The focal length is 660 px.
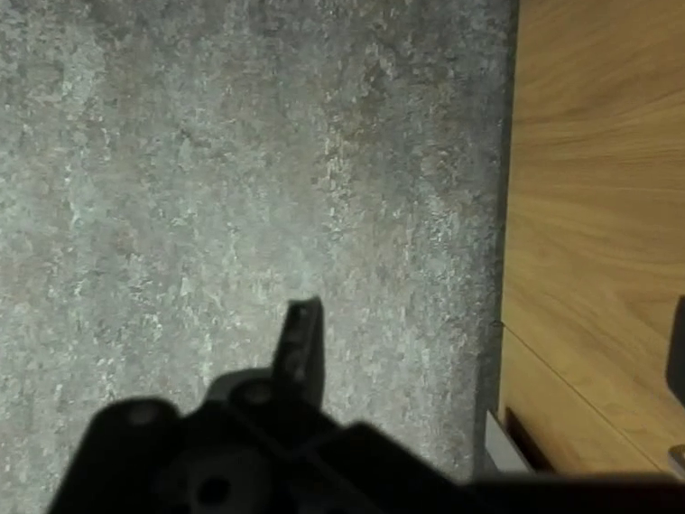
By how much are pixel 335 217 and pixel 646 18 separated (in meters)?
0.49

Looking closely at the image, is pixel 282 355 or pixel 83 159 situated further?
pixel 83 159

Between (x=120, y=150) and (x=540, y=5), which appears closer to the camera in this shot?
(x=540, y=5)

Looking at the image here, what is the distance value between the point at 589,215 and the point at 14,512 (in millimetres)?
848

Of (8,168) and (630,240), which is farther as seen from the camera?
(8,168)

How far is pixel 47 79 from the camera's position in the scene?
0.85m

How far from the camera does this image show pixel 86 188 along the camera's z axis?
34.24 inches

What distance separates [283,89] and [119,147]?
22.4 centimetres

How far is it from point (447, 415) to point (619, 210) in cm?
50.1

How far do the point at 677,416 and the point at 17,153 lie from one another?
2.650 ft

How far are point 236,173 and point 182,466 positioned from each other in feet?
2.56

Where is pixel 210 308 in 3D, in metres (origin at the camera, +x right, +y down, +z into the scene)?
(-0.175, 0.068, 0.891)

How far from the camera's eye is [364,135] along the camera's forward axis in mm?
864

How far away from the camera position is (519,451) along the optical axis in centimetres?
67.8

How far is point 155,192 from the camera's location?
2.858 ft

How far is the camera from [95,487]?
3.71 inches

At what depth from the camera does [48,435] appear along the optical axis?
913 millimetres

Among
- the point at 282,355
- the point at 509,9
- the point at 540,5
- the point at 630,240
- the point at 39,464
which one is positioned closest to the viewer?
the point at 282,355

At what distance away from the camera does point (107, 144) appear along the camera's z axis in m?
0.86

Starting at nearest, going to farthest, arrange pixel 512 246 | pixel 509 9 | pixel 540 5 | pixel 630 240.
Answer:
pixel 630 240 < pixel 540 5 < pixel 512 246 < pixel 509 9

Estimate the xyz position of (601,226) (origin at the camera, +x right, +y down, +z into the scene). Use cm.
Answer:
(20.4, -2.4, 51.4)

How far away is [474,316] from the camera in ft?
2.93

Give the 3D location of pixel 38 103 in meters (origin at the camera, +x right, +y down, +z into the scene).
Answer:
(-0.386, -0.196, 0.854)
